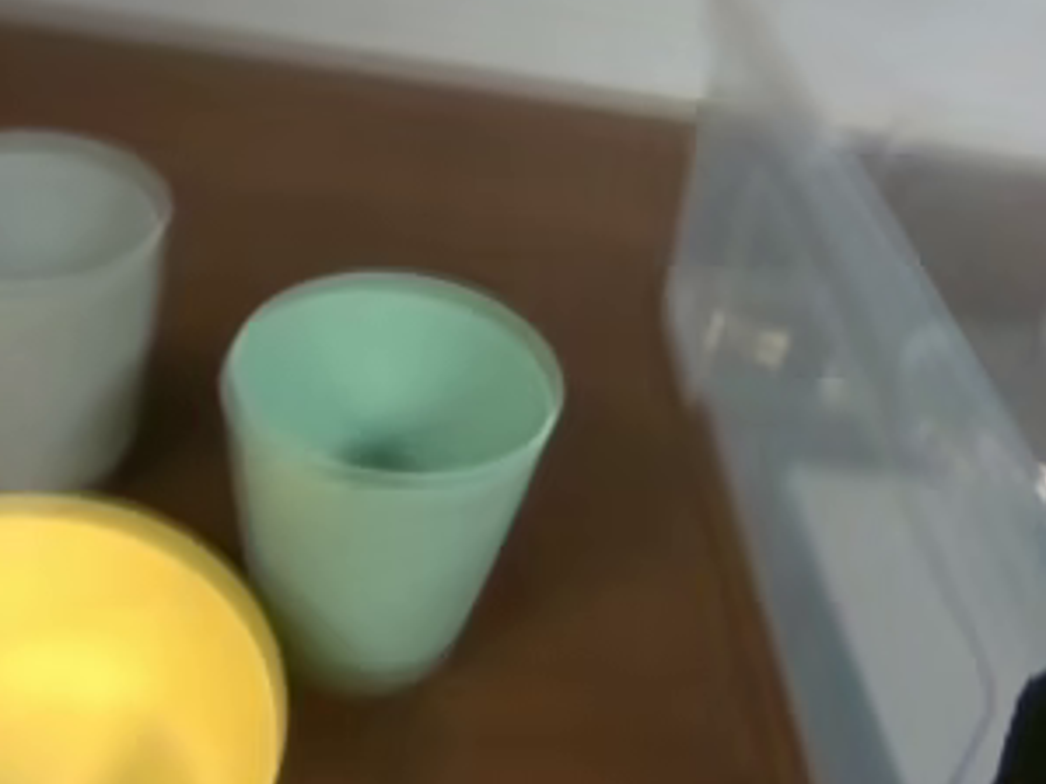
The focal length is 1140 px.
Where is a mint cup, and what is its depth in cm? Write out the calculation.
Position in the image: (390, 376)
Opposite edges: (283, 636), (439, 280)
Size in the image = sqrt((439 - 283)^2 + (636 - 280)^2) = 389 px
True size ≈ 9.9 cm
Distance = focal length * true size / size in the image = 1140 * 9.9 / 389 = 29.0 cm
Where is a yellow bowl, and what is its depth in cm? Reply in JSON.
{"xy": [64, 635], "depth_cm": 27.4}
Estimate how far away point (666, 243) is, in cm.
50.8
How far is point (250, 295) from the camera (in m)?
0.429
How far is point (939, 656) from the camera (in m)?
0.250
